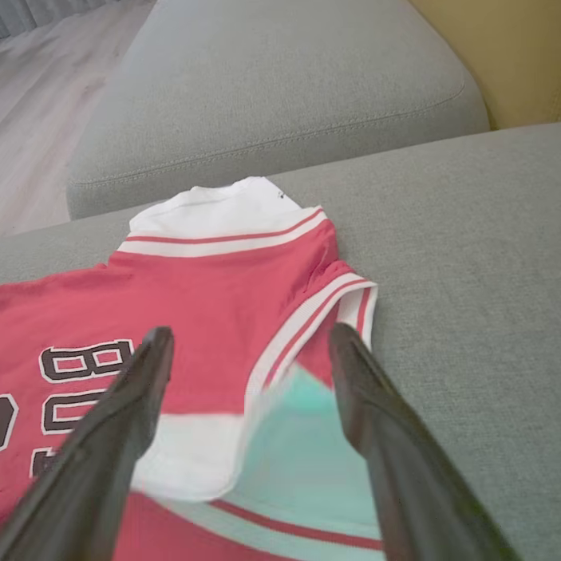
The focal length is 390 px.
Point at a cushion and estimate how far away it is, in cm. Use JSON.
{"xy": [274, 80], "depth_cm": 49.8}
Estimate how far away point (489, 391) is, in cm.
18.3
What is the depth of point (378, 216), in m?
0.276
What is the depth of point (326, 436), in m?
0.178
